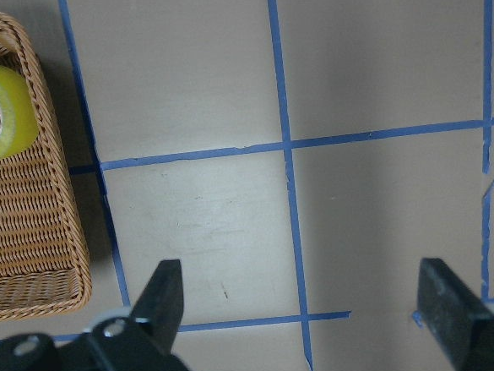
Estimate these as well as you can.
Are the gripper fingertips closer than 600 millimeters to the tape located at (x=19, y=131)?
yes
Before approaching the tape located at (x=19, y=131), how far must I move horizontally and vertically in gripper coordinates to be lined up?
left: 293 millimeters, up: 26 millimeters
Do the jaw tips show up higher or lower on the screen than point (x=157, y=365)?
higher
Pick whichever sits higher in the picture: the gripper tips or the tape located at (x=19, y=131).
the tape located at (x=19, y=131)
